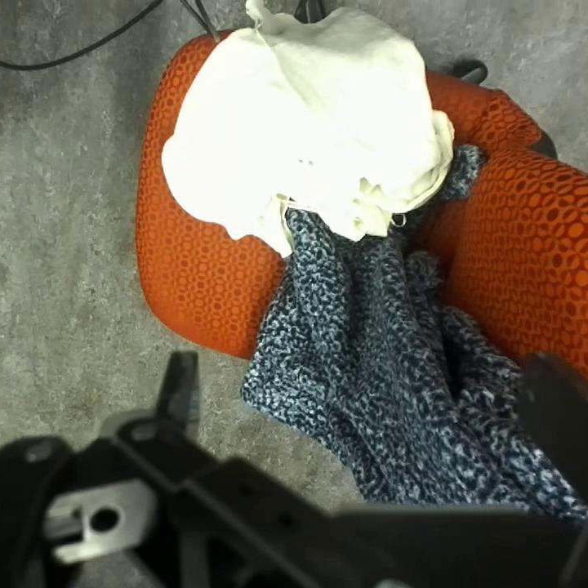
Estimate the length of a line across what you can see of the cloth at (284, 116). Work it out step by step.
True size ≈ 34.2 cm
Opposite edges: (200, 70), (429, 197)
Apparent size = √((429 − 200)² + (197 − 70)²) = 262 px
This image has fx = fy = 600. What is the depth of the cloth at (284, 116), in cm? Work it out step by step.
Distance = focal length × true size ÷ apparent size = 600 × 34.2 ÷ 262 = 78.3 cm
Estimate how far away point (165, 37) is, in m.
1.280
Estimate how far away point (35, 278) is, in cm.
163.1
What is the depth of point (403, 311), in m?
0.641
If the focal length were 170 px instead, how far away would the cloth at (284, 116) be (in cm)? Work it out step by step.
Distance = focal length × true size ÷ apparent size = 170 × 34.2 ÷ 262 = 22.2 cm
